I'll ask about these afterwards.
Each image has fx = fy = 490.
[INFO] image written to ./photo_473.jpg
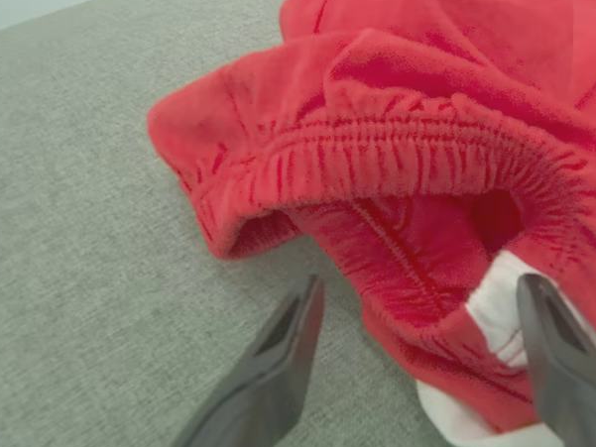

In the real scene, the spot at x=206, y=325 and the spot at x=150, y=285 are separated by 0.024 m, point to point.
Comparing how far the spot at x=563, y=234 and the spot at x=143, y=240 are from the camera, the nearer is the spot at x=563, y=234.
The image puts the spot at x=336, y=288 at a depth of 0.151 m.
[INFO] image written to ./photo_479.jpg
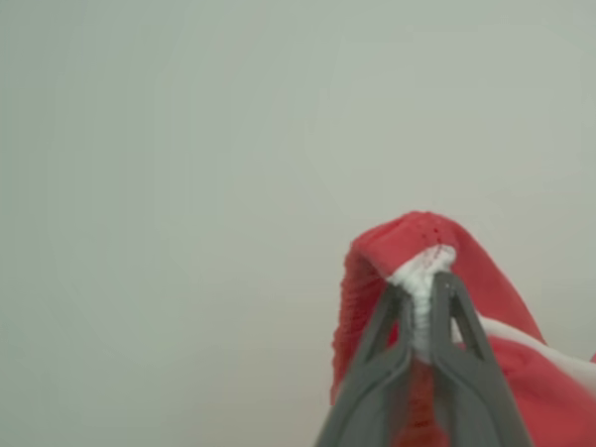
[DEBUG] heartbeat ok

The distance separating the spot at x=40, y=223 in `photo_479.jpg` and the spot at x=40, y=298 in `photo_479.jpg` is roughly 0.034 m.
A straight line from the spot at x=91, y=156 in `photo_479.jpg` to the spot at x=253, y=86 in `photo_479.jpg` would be 0.122 m long.
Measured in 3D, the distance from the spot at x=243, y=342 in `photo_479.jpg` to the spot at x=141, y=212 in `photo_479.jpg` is 0.088 m.
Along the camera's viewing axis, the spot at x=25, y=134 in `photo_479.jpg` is 0.255 m out.
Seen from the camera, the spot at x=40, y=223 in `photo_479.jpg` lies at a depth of 0.237 m.
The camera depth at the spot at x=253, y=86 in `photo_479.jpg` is 0.342 m.
